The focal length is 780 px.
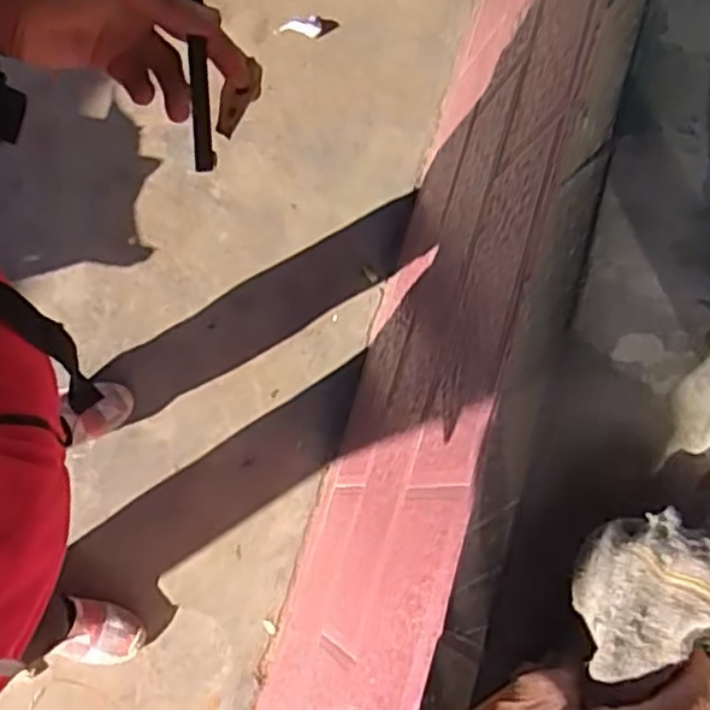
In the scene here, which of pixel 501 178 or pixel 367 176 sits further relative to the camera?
pixel 367 176

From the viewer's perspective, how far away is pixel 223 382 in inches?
53.16

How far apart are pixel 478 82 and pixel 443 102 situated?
0.335 feet

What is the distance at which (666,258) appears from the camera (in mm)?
448

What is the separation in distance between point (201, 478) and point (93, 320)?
327 millimetres

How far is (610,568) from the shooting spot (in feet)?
1.195

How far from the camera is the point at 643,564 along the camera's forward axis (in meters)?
0.356

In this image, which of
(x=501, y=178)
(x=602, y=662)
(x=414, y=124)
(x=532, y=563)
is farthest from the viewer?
(x=414, y=124)

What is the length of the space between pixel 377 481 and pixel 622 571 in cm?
68.1

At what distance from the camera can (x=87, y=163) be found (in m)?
1.342

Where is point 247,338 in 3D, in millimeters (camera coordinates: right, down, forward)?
(-198, -31, 1378)

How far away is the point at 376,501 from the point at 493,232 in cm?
35.6

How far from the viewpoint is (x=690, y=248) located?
1.475 feet

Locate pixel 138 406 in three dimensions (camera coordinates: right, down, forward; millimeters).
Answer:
(-373, 85, 1303)

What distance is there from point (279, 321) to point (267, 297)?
0.164ft

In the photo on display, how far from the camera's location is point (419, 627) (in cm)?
70.6

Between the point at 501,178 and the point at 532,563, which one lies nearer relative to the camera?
the point at 532,563

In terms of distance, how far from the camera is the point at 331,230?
1434 millimetres

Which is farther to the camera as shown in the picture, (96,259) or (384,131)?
(384,131)

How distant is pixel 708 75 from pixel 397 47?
1143mm

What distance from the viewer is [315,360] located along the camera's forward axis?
1.389 metres

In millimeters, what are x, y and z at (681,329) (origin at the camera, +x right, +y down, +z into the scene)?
(175, -15, 442)

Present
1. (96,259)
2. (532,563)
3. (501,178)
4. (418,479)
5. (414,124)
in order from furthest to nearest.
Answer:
(414,124)
(96,259)
(501,178)
(418,479)
(532,563)
